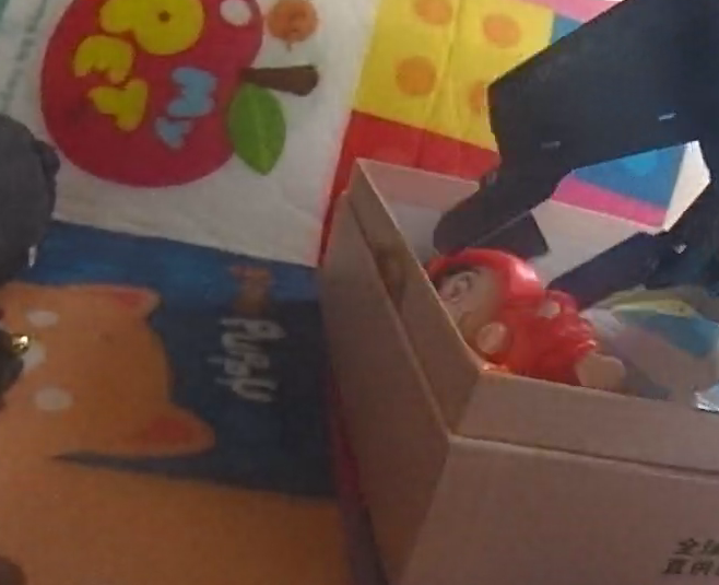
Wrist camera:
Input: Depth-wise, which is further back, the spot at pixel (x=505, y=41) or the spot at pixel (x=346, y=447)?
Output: The spot at pixel (x=505, y=41)
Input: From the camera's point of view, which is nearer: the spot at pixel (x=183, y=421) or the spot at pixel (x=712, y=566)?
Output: The spot at pixel (x=712, y=566)
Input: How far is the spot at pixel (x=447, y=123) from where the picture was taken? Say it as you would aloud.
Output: Seventeen inches
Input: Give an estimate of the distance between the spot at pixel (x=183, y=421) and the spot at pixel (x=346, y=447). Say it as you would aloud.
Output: Two inches
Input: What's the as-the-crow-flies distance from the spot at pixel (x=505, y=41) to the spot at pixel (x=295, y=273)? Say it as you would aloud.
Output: Seven inches
